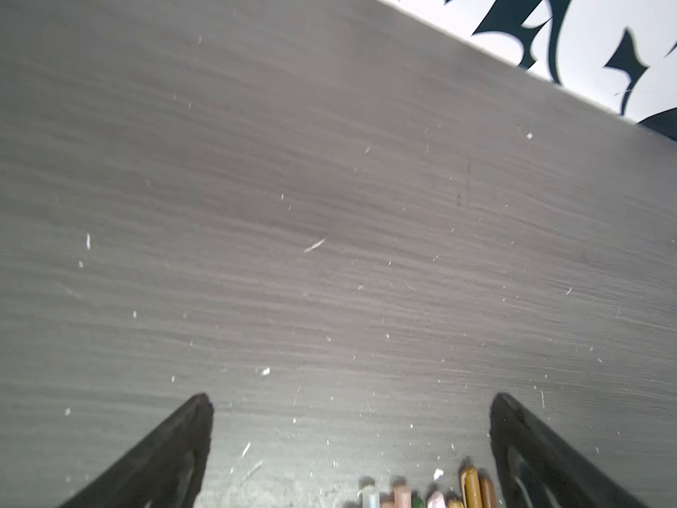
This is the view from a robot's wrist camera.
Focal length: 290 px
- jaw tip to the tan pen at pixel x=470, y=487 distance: 0.27 m
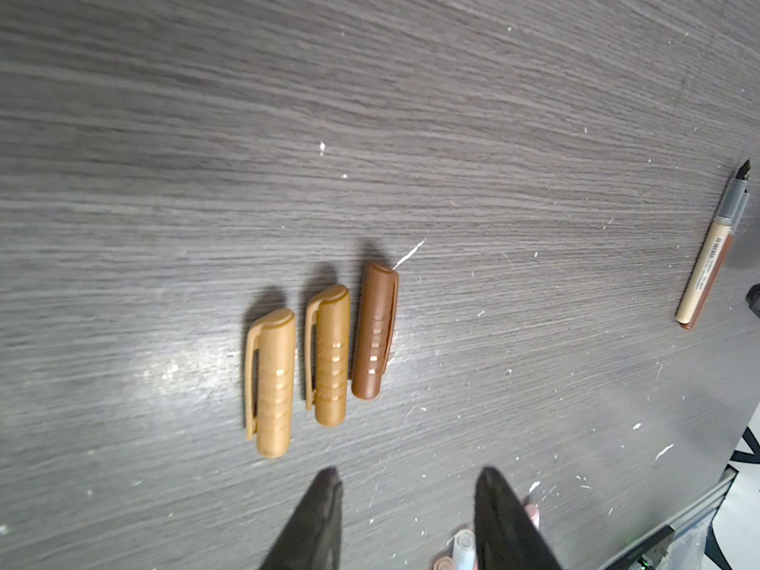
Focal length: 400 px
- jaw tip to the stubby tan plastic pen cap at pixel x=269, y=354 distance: 0.07 m
